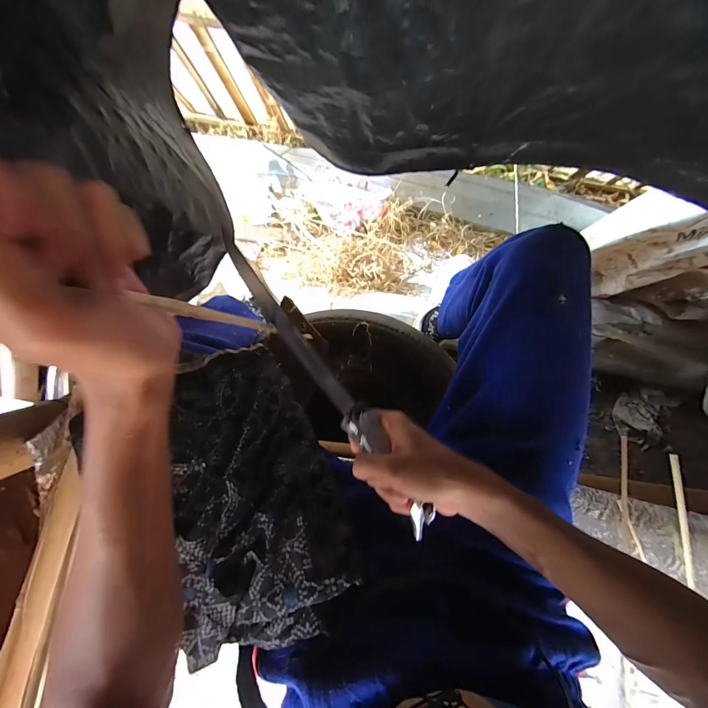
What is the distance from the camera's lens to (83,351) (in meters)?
0.119

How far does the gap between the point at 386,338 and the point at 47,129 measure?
53.0cm

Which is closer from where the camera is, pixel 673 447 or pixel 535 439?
pixel 535 439

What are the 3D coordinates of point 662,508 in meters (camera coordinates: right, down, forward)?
(0.425, 0.213, 0.439)

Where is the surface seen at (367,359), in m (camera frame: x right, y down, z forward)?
(0.027, 0.010, 0.647)

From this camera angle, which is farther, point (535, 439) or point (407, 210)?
point (407, 210)

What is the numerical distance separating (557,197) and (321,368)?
91.8cm

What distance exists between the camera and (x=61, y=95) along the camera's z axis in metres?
0.355

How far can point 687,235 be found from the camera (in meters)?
0.654

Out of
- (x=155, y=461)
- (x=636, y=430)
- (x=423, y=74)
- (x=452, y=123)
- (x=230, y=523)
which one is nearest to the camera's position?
(x=155, y=461)

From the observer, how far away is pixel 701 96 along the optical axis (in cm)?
37.6

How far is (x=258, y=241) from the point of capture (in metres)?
1.006

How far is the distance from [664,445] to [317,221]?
1.194 metres

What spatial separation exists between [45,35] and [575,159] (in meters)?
0.709

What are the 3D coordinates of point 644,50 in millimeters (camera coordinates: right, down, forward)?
(319, -333, 350)

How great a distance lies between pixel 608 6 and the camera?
0.310 metres

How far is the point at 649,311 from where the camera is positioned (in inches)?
34.49

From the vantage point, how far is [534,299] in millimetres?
359

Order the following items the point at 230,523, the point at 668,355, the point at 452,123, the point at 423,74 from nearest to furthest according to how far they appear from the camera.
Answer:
the point at 230,523 < the point at 423,74 < the point at 452,123 < the point at 668,355

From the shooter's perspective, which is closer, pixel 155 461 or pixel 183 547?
pixel 155 461

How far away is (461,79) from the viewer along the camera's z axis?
0.377 meters

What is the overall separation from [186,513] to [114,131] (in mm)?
477

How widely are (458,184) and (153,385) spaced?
971mm
